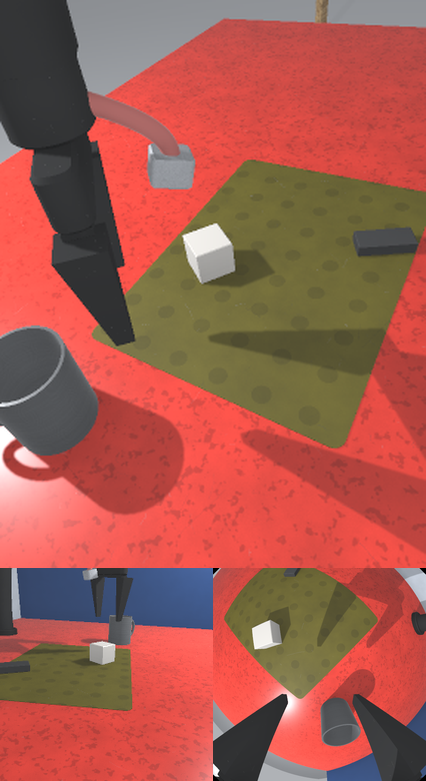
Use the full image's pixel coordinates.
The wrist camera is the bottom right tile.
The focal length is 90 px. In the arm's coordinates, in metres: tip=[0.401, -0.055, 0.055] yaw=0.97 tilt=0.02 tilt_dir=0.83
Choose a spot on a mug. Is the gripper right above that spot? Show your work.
Mug: at (336, 718)
Going straight down, the gripper lands at: (319, 678)
Offset right in the image ≈ 0.031 m
Offset up in the image ≈ -0.055 m
Image right, in the arm's axes = (cos(yaw), sin(yaw)) = (cos(0.97), sin(0.97)) = (0.565, 0.825)
Image up, in the arm's axes = (-sin(yaw), cos(yaw)) = (-0.825, 0.565)
Move = offset right * image right + offset up * image up = 0.031 * (0.565, 0.825) + (-0.055) * (-0.825, 0.565) = (0.063, -0.006) m
Goal = tip + move = (0.401, -0.055) + (0.063, -0.006) = (0.464, -0.061) m
Distance to move = sqrt(0.063^2 + (-0.006)^2) = 0.063 m
Lined up (within 0.02 m)? 0.063 >= 0.02, so no
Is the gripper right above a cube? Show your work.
Cube: at (266, 635)
Going straight down, the gripper lands at: (319, 678)
Offset right in the image ≈ -0.098 m
Offset up in the image ≈ 0.100 m
Image right, in the arm's axes = (cos(yaw), sin(yaw)) = (cos(0.97), sin(0.97)) = (0.565, 0.825)
Image up, in the arm's axes = (-sin(yaw), cos(yaw)) = (-0.825, 0.565)
Move = offset right * image right + offset up * image up = -0.098 * (0.565, 0.825) + 0.100 * (-0.825, 0.565) = (-0.138, -0.024) m
Goal = tip + move = (0.401, -0.055) + (-0.138, -0.024) = (0.263, -0.079) m
Distance to move = sqrt((-0.138)^2 + (-0.024)^2) = 0.140 m
Lined up (within 0.02 m)? 0.140 >= 0.02, so no
